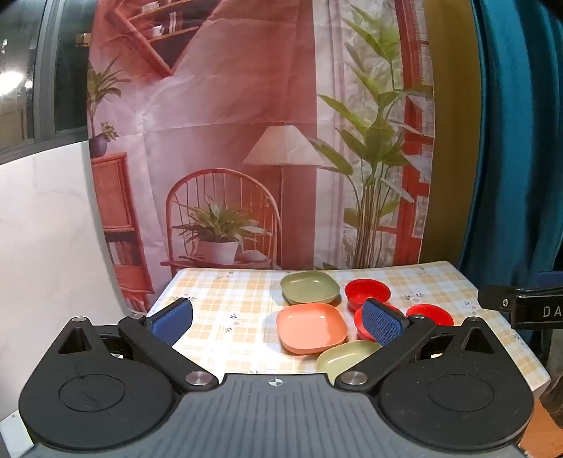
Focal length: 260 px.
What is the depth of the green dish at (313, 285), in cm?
71.3
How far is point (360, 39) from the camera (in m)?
0.613
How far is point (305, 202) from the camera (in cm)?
84.0
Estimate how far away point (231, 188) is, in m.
0.842
